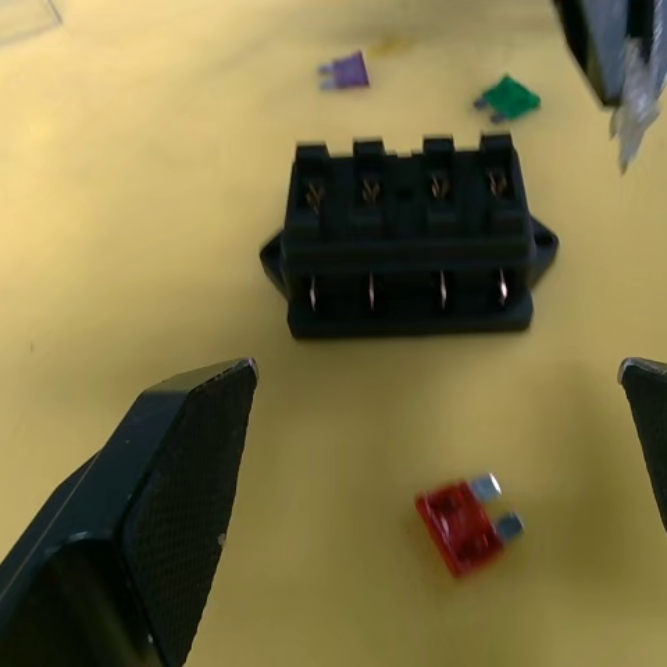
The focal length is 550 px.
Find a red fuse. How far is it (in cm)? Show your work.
Location: (464, 525)
Edge pixels: (453, 483), (491, 557)
Span in the image = √((491 − 453)² + (557 − 483)²) = 83 px
Physical span ≈ 1.6 cm
Depth = focal length × physical span / span in the image = 550 × 1.6 / 83 = 10.6 cm
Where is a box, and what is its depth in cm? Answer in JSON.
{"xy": [412, 248], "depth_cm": 13.1}
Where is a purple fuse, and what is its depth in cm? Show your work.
Location: (346, 70)
Edge pixels: (318, 74), (365, 69)
Span in the image = √((365 − 318)² + (74 − 69)²) = 47 px
Physical span ≈ 1.8 cm
Depth = focal length × physical span / span in the image = 550 × 1.8 / 47 = 21.1 cm
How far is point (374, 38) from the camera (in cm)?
21.9
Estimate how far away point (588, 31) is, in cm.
9.8
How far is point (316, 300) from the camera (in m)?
0.141
